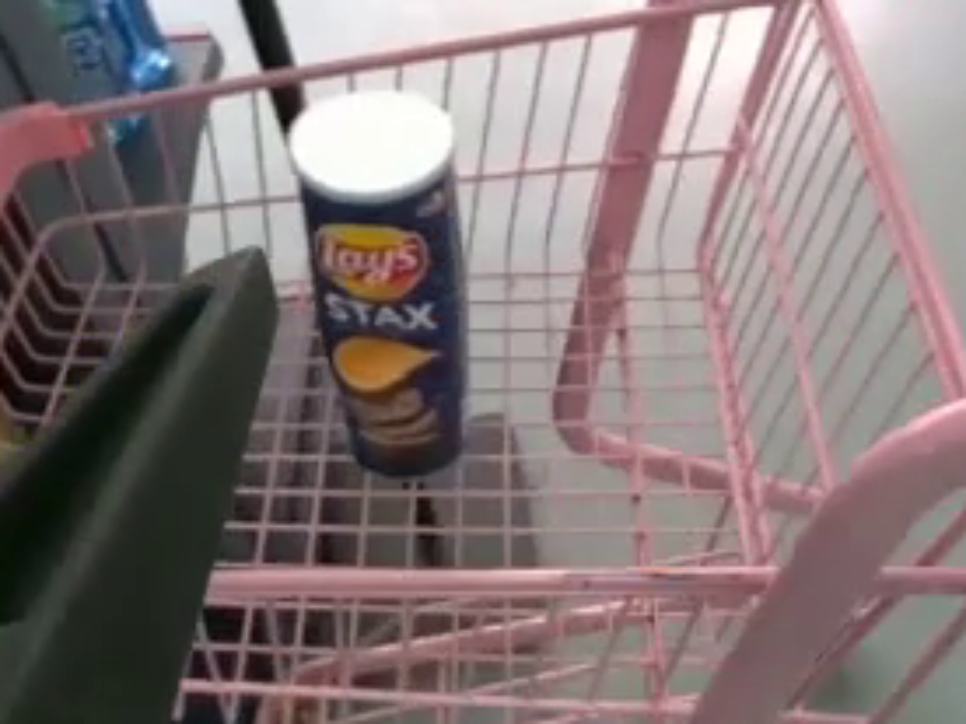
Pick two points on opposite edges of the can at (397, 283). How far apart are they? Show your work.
True size ≈ 6.4 cm
Endpoints: (316, 289), (463, 279)
Size in pixels = sqrt((463 - 316)^2 + (289 - 279)^2) = 147 px
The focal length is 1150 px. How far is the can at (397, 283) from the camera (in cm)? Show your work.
Depth = focal length * true size / size in pixels = 1150 * 6.4 / 147 = 50.1 cm
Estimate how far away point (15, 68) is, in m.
0.652
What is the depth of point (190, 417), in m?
0.101
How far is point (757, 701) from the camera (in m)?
0.394
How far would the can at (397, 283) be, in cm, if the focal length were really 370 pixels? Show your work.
Depth = focal length * true size / size in pixels = 370 * 6.4 / 147 = 16.1 cm
